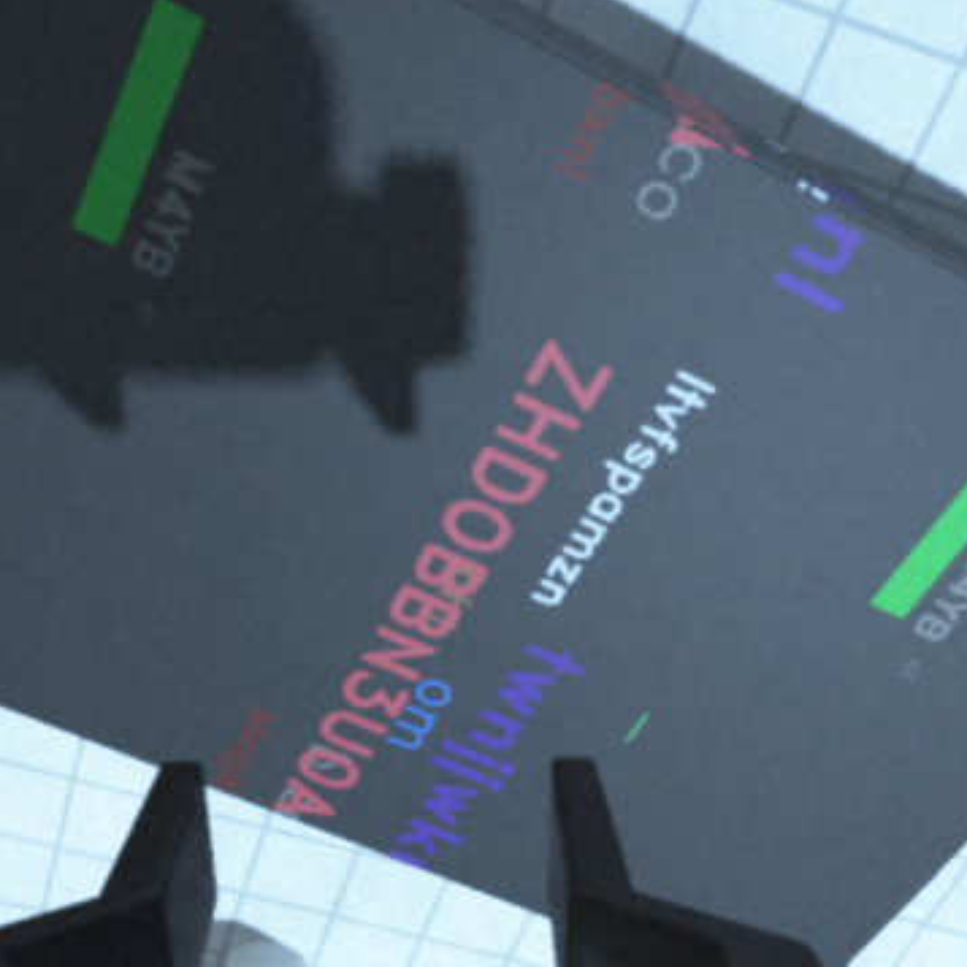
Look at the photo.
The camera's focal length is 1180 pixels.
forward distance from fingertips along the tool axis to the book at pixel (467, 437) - 0.07 m
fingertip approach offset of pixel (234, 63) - 0.07 m
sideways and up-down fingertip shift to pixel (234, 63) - 0.02 m left, then 0.09 m up
